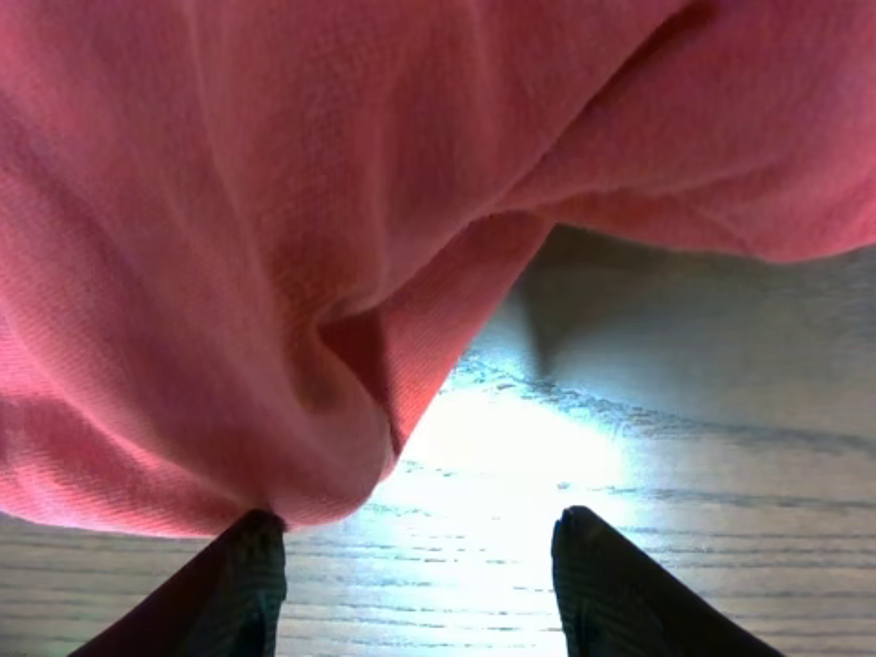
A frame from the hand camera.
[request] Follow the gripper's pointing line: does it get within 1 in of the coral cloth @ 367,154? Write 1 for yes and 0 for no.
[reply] 0
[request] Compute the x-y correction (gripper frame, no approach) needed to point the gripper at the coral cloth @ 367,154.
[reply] left 0.2 in, then up 2.3 in
